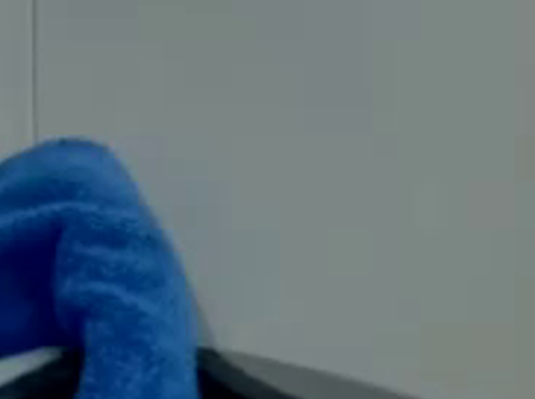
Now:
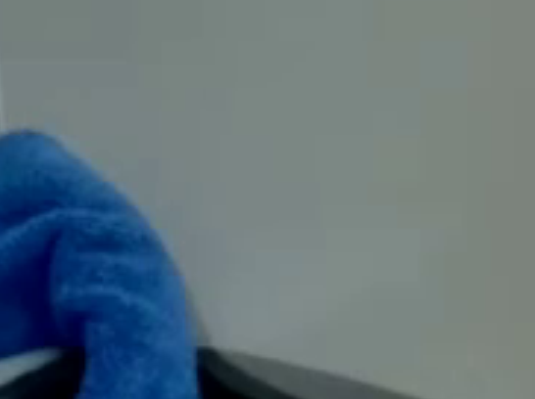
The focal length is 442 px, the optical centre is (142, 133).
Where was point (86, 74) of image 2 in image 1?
out of view
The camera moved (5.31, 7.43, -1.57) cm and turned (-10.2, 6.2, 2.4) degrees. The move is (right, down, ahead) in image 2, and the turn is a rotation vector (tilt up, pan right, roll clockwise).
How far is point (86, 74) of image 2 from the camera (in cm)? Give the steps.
In image 1: out of view, so can't triangulate
Estimated depth ~ 12.4 cm
